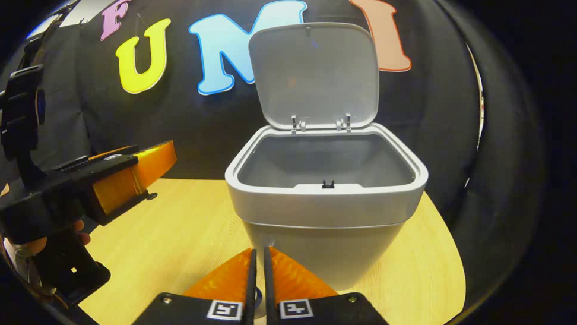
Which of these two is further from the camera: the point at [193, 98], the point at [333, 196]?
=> point at [193, 98]
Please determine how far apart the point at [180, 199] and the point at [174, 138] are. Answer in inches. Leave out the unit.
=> 9.9
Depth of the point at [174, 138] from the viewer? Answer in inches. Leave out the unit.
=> 24.3
